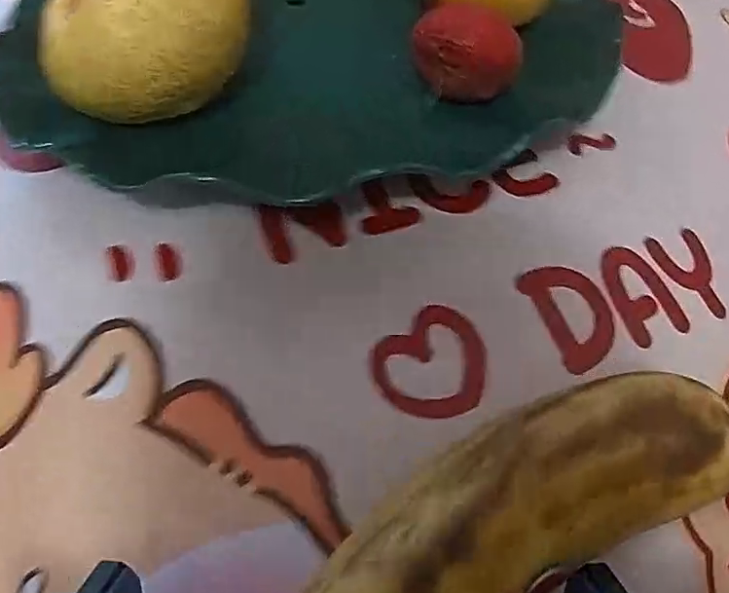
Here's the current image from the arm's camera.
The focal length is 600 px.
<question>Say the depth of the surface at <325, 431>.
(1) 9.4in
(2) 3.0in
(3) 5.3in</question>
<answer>3</answer>
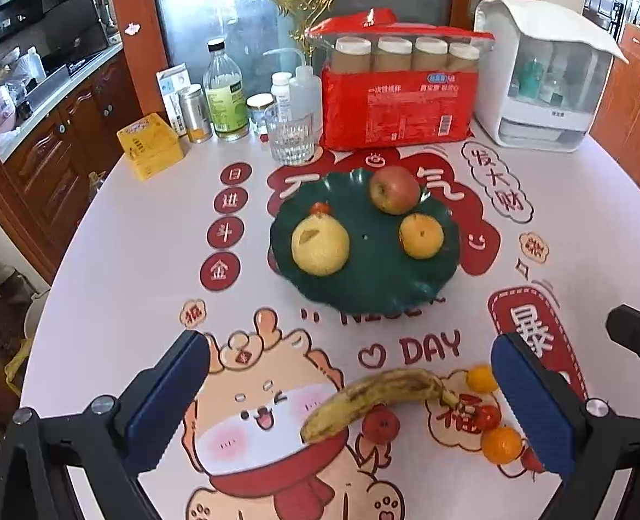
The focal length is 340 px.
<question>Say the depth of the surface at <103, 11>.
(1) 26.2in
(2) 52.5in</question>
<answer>2</answer>
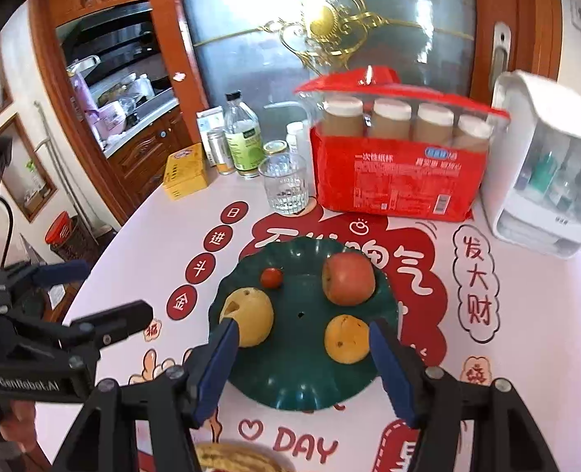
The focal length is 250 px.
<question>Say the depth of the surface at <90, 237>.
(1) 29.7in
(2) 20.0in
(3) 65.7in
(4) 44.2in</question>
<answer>4</answer>
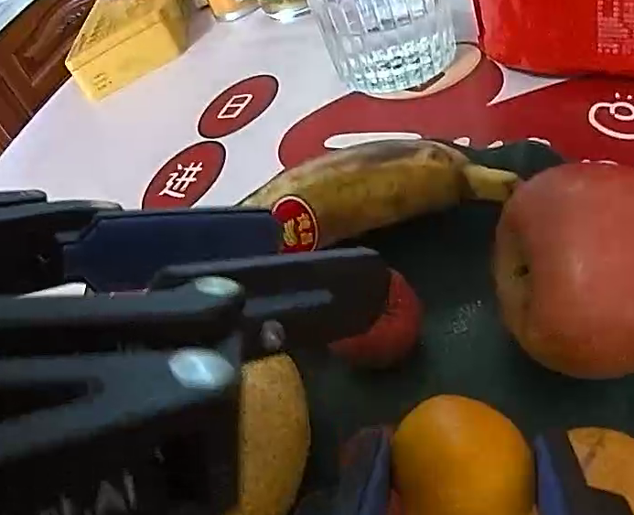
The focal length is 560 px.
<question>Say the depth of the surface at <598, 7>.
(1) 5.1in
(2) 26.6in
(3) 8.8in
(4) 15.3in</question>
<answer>3</answer>
